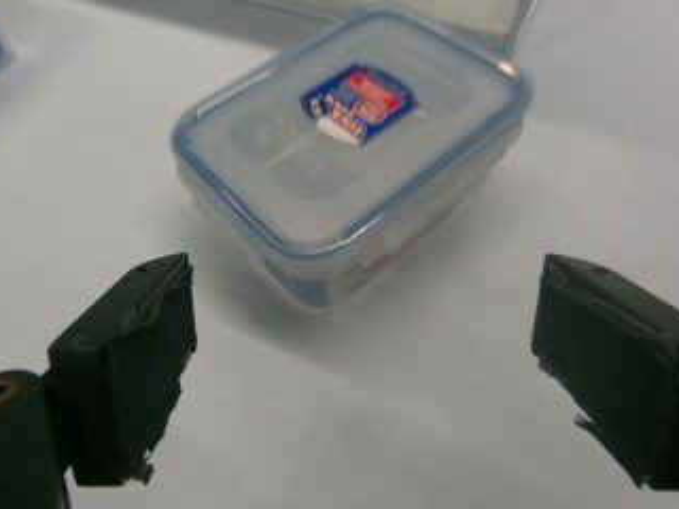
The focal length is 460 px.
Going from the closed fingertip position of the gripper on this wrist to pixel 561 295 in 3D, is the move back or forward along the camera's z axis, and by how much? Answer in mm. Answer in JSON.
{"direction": "back", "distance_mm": 27}

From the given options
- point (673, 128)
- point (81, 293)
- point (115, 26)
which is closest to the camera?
point (81, 293)

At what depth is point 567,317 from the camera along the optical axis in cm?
8.4

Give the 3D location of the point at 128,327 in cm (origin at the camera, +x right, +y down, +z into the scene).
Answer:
(-3.2, 1.1, 6.9)

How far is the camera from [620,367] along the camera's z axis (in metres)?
0.073

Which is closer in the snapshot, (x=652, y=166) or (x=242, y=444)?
(x=242, y=444)

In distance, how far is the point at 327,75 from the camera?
183 mm

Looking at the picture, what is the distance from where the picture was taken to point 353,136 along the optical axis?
6.50 inches

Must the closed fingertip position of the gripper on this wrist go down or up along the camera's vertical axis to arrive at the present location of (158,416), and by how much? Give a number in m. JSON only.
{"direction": "down", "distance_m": 0.020}

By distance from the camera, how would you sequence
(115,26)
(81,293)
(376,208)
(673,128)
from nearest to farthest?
(376,208), (81,293), (673,128), (115,26)

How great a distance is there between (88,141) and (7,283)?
88 mm

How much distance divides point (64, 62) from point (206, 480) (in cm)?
26.9

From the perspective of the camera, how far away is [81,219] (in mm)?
218

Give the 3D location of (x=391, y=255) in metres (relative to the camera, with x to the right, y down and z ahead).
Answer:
(0.021, 0.000, 0.190)

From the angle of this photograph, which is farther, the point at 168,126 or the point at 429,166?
the point at 168,126

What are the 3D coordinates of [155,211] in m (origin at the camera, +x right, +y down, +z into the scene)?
(-0.088, -0.021, 0.219)

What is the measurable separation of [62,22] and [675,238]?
38.1cm

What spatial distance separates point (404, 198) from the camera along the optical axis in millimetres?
152

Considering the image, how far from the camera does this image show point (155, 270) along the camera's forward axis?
0.086 metres

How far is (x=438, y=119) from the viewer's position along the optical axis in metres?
0.168

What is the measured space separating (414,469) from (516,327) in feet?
0.217

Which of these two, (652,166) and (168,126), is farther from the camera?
(168,126)

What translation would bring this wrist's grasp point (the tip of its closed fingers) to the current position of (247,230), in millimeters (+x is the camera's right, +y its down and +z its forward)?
(-35, -14, 38)

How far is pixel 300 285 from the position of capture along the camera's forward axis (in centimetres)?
16.9

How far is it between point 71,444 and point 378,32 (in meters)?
0.189

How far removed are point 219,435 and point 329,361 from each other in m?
0.048

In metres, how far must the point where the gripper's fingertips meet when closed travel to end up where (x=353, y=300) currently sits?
0.076
